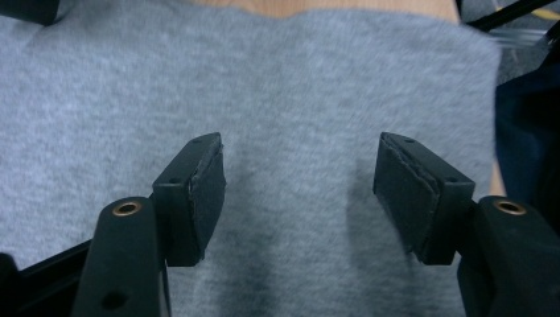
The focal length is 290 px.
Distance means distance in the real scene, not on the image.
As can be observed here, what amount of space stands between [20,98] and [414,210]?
163mm

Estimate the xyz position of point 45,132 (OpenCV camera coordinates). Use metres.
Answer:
(-0.097, -0.011, 0.118)

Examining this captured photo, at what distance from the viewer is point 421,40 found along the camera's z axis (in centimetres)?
14.1

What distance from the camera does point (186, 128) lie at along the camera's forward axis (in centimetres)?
10.9

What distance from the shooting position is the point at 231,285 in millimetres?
97

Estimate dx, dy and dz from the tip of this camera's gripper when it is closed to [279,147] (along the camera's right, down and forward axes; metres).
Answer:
(-0.010, -0.006, -0.003)

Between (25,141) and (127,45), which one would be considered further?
(127,45)

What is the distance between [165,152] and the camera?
0.342ft

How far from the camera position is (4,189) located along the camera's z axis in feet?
0.352

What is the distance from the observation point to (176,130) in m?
0.108

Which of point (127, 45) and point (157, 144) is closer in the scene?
point (157, 144)

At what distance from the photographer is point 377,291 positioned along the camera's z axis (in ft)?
0.315

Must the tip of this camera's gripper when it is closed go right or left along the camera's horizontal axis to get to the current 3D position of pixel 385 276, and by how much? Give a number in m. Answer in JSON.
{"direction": "right", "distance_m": 0.026}

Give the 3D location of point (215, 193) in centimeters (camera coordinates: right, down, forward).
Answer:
(-2.0, 1.1, 8.7)

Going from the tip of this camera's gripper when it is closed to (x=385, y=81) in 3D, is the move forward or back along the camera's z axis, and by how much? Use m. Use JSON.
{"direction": "forward", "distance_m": 0.021}

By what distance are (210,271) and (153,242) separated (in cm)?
4.7

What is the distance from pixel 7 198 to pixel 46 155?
20mm

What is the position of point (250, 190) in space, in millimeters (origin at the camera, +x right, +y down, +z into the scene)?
(-11, 12, 105)

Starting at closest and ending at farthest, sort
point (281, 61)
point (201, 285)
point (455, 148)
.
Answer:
point (201, 285) → point (455, 148) → point (281, 61)

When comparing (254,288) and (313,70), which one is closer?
(254,288)

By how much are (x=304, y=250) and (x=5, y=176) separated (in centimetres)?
11.7

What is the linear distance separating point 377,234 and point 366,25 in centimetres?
10.5

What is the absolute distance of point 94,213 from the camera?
9.6 cm

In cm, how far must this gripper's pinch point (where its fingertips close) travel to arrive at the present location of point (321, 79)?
4.4

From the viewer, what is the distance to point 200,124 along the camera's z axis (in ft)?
0.361

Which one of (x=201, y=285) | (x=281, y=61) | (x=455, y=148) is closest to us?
(x=201, y=285)

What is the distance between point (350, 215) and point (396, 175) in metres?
0.025
